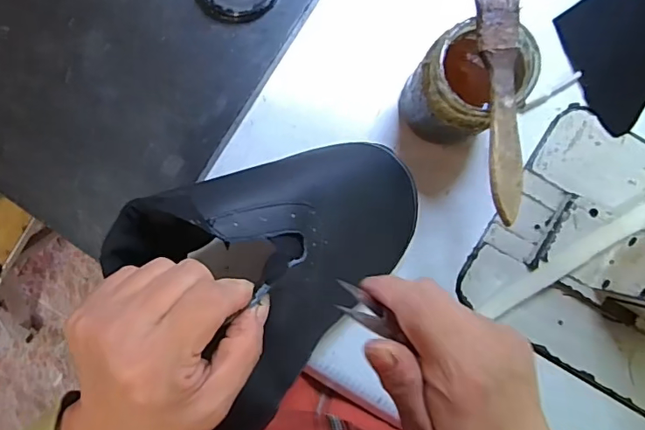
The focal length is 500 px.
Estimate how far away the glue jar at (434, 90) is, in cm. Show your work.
Endpoints: (404, 123), (530, 32)
Physical size ≈ 10.4 cm
Apparent size = √((530 - 404)² + (123 - 32)²) = 155 px
Depth = focal length · physical size / apparent size = 500 · 10.4 / 155 = 33.5 cm
